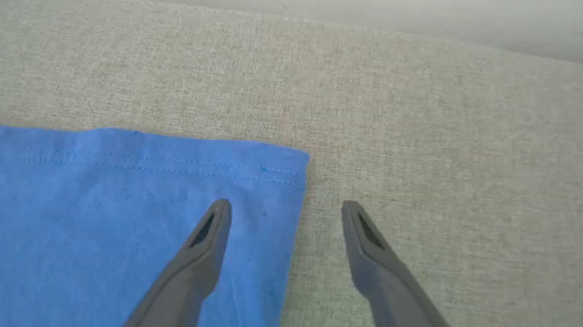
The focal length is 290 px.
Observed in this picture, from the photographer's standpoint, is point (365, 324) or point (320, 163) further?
point (320, 163)

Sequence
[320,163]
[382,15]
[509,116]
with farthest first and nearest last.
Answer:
[382,15]
[509,116]
[320,163]

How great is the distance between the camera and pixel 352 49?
0.591 ft

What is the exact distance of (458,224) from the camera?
0.480 ft

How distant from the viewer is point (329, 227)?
14.0 centimetres

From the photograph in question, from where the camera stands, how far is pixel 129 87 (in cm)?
15.9

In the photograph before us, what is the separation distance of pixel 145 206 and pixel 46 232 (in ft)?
0.151

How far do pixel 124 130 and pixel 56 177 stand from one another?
39 millimetres

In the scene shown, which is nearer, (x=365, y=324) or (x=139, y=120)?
(x=365, y=324)

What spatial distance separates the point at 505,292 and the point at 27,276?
0.727 feet

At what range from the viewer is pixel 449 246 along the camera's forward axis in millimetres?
142

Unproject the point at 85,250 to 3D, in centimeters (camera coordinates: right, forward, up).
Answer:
(-9.3, 12.8, -3.9)

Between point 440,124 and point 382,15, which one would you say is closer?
point 440,124

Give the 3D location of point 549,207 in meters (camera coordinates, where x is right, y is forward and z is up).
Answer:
(0.138, 0.154, -0.024)

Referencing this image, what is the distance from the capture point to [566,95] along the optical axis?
18.2 cm

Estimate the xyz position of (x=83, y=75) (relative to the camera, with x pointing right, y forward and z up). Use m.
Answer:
(-0.117, 0.160, 0.050)

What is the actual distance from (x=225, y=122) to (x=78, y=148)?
7.5cm

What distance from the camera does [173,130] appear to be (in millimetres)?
152

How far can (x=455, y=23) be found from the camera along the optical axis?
28.2 centimetres

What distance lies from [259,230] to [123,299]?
66 millimetres

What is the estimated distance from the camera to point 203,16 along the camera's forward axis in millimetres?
183

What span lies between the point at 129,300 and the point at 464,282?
153 millimetres

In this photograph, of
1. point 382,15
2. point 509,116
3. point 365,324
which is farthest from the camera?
point 382,15
